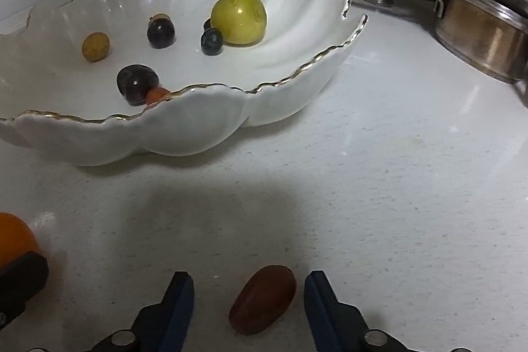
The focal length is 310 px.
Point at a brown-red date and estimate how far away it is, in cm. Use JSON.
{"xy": [263, 306], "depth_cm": 11.2}
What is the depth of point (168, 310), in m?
0.091
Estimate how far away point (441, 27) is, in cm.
30.3
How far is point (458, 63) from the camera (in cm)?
28.7
